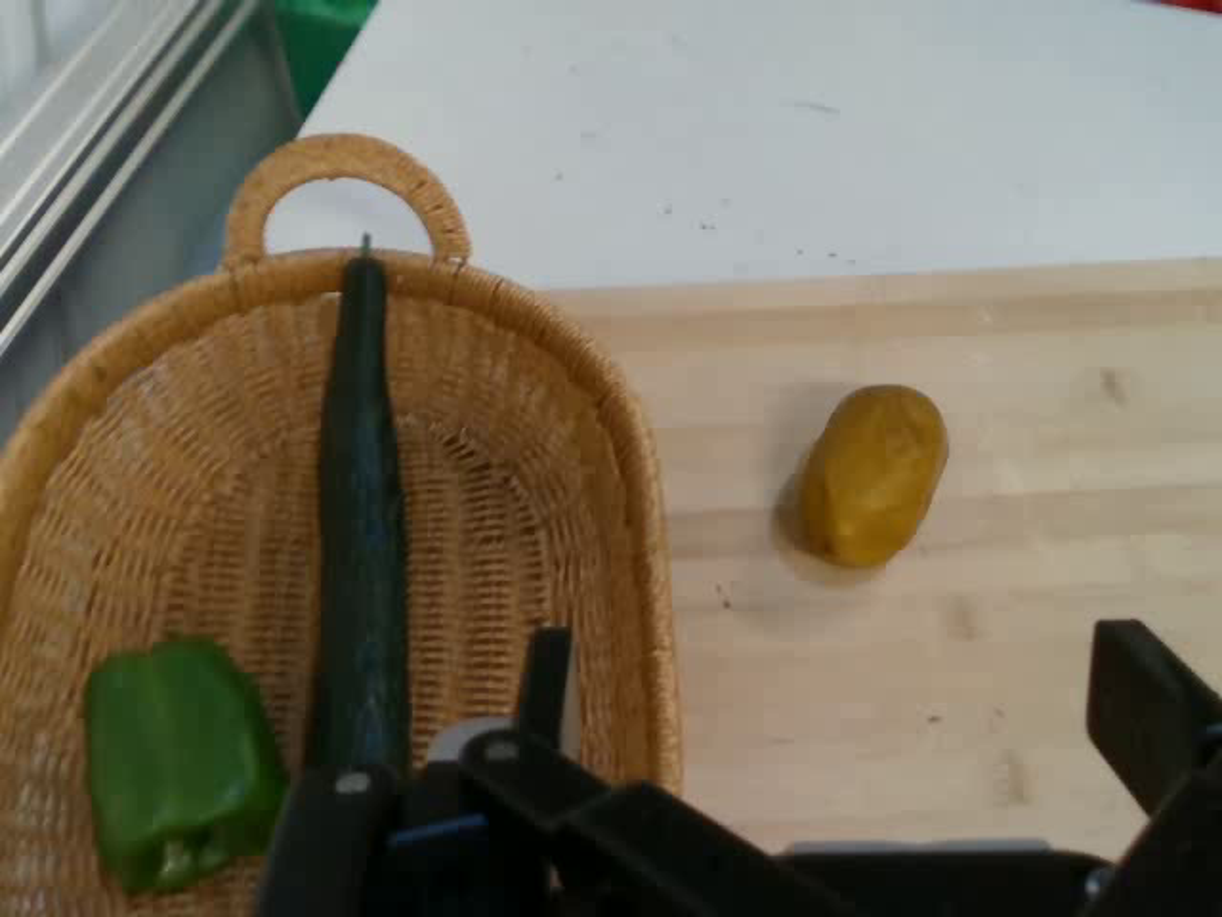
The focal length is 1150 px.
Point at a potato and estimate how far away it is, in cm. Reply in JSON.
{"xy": [873, 476], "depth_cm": 49.8}
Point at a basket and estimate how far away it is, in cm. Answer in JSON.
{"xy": [174, 480], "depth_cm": 52.3}
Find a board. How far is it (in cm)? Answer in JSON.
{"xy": [993, 652], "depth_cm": 51.6}
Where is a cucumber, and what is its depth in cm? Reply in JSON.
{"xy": [359, 537], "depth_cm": 45.5}
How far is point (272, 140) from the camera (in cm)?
101.3
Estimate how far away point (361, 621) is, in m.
0.436
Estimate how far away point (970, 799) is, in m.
0.480
